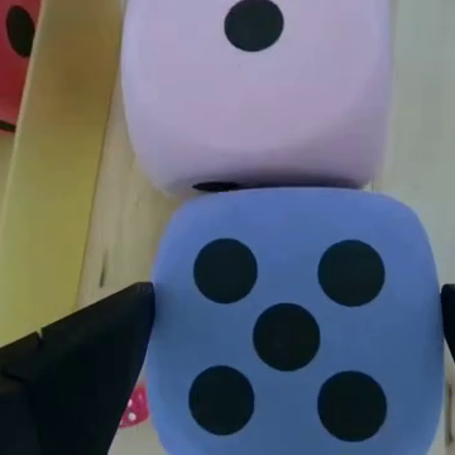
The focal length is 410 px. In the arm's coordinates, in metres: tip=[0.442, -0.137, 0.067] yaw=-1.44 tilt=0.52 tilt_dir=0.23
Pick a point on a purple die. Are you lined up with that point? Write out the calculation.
Purple die: pixel (257, 108)
Spot straight below the gripper: (300, 297)
Error right in the picture ≈ -0.011 m
Error up in the picture ≈ 0.051 m
Picture right, in the arm's axes = (cos(yaw), sin(yaw)) = (cos(-1.44), sin(-1.44)) = (0.130, -0.991)
Picture up, in the arm's axes = (-sin(yaw), cos(yaw)) = (0.991, 0.130)
Move = error right × picture right + error up × picture up = -0.011 × (0.130, -0.991) + 0.051 × (0.991, 0.130) = (0.049, 0.018) m
Target = tip + move = (0.442, -0.137) + (0.049, 0.018) = (0.491, -0.119) m
Distance to move = √(0.049² + 0.018²) = 0.052 m
Lined up (within 0.02 m)? 0.052 ≥ 0.02, so no
